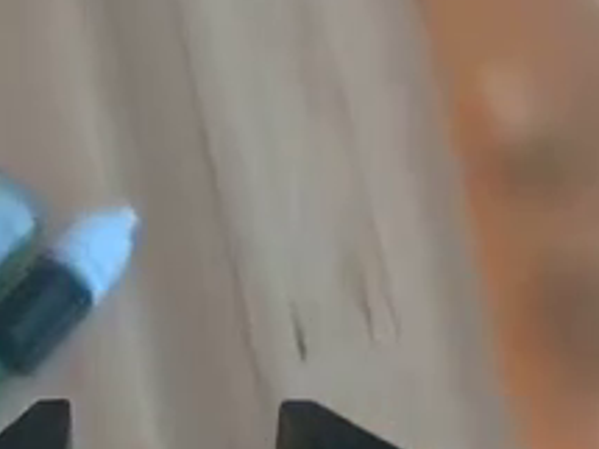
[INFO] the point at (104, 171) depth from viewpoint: 23.0 cm
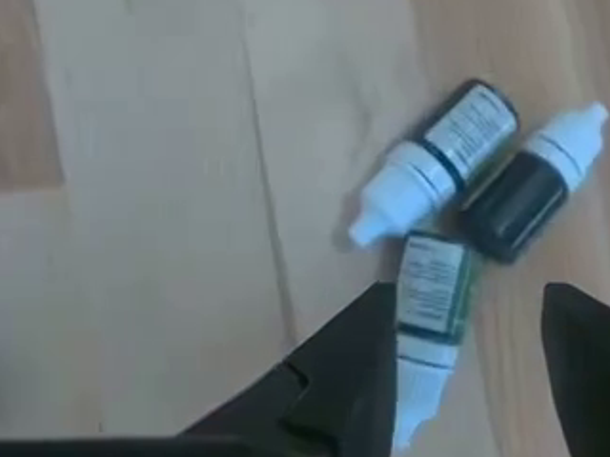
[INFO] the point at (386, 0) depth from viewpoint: 15.6 cm
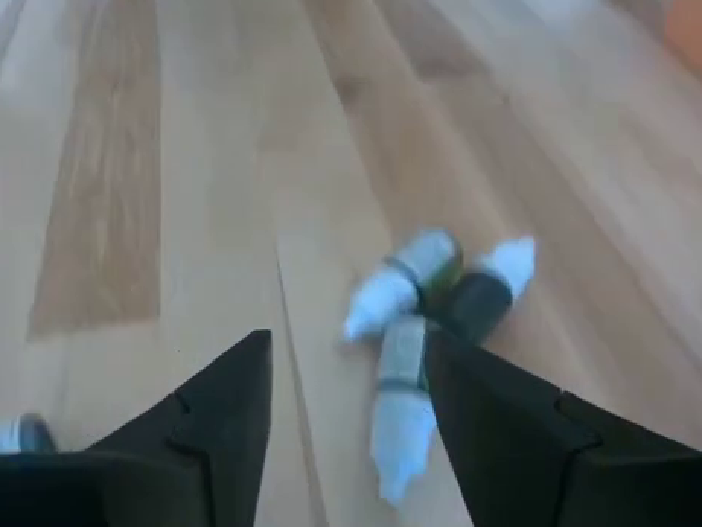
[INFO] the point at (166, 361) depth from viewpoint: 15.6 cm
